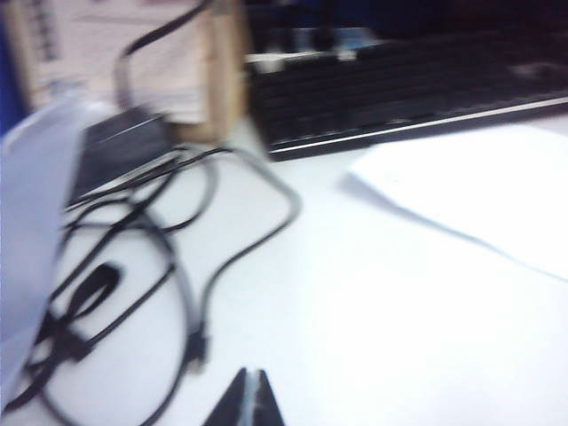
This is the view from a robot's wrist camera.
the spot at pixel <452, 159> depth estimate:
400 millimetres
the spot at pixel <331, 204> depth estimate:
355 millimetres
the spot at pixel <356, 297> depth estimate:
283 millimetres
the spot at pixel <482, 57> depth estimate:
474 millimetres
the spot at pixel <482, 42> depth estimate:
498 millimetres
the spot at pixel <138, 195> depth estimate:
363 millimetres
